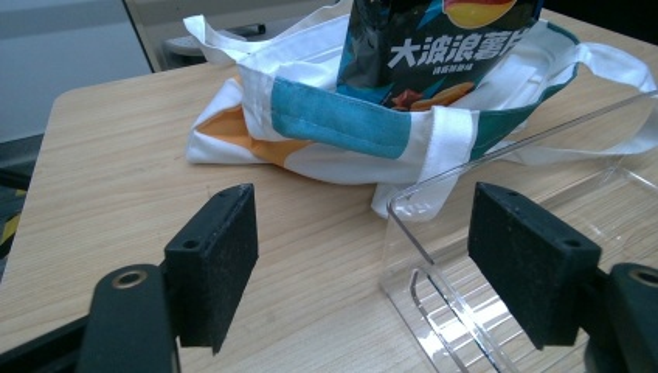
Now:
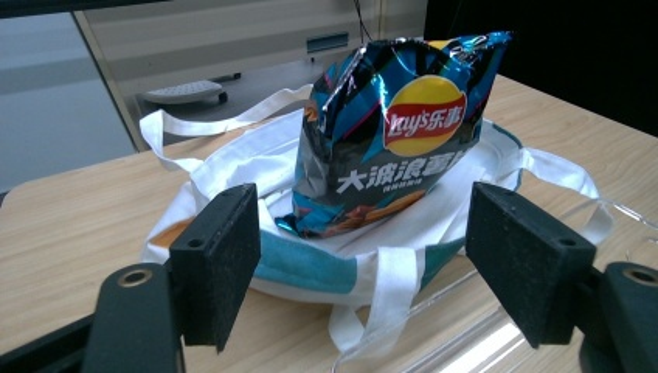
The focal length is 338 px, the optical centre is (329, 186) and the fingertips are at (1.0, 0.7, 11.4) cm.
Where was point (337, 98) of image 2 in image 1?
out of view
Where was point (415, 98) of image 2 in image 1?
out of view
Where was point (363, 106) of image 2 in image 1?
out of view
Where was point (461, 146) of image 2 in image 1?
[520, 23]
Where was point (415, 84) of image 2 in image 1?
out of view
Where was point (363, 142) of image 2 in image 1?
[421, 5]
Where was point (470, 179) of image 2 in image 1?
[519, 78]
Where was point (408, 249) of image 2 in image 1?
[465, 109]
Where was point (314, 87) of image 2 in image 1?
out of view
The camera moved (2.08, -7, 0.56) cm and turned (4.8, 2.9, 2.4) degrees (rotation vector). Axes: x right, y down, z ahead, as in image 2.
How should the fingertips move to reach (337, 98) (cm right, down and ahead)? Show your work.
Match in image 1: out of view, so can't triangulate
Depth ~ 20.0 cm
Right of the camera = (x - centre x) * depth / focal length = (337 - 329) * 20.0 / 338 = 0.5 cm
Down from the camera = (y - centre y) * depth / focal length = (98 - 186) * 20.0 / 338 = -5.2 cm
From the fingertips = (right, down, depth) - fingertips = (0.5, -5.2, 20.0) - (1.0, 0.7, 11.4) = (-0.5, -5.9, 8.6) cm
Would the fingertips close on that exact spot? no
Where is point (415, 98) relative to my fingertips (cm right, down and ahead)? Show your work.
Match in image 1: out of view, so can't triangulate
Depth ~ 20.5 cm
Right of the camera = (x - centre x) * depth / focal length = (415 - 329) * 20.5 / 338 = 5.2 cm
Down from the camera = (y - centre y) * depth / focal length = (98 - 186) * 20.5 / 338 = -5.3 cm
From the fingertips = (right, down, depth) - fingertips = (5.2, -5.3, 20.5) - (1.0, 0.7, 11.4) = (4.2, -6.0, 9.1) cm
Would the fingertips close on that exact spot? no
